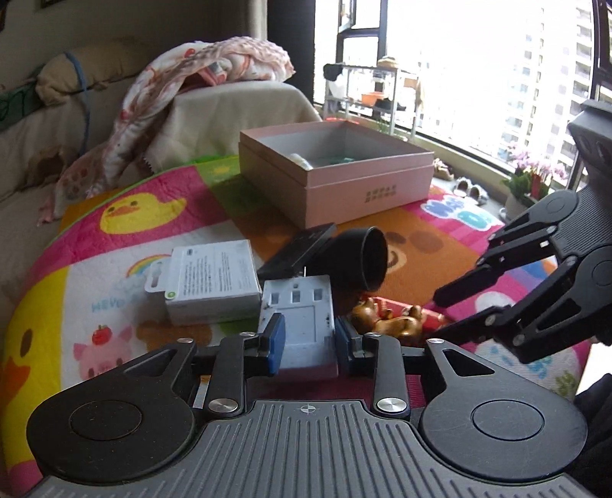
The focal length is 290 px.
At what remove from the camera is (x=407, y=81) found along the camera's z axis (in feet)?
6.305

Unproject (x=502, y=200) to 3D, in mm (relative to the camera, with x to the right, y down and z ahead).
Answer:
(1386, -372, 1668)

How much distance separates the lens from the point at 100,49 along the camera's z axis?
24.86 inches

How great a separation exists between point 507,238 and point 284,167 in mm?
218

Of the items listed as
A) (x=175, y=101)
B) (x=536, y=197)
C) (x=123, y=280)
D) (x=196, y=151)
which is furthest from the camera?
(x=536, y=197)

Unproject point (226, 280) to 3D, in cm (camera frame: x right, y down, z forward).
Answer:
(-5.6, 1.9, 19.6)

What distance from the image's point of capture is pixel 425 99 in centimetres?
206.3

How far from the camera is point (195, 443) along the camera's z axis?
4.9cm

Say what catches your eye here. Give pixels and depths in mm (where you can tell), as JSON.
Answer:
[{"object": "floral blanket", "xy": [199, 73], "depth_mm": 429}, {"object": "golden bear figurine", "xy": [386, 318]}, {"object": "open pink box", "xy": [344, 180], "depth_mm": 277}, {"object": "white carton", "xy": [214, 284], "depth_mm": 192}, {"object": "flat black case", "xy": [298, 249]}, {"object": "white house-shaped plate", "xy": [302, 318], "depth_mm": 143}]

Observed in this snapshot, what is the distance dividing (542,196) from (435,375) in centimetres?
183.2

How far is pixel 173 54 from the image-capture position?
45.4cm

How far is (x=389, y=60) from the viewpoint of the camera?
5.775ft

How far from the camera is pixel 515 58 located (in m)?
1.404

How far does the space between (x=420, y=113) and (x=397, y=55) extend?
2.211 feet

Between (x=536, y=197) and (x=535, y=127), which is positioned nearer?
(x=536, y=197)

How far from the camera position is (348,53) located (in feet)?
8.610

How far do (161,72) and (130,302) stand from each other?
0.505 meters

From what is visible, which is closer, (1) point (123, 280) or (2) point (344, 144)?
(1) point (123, 280)
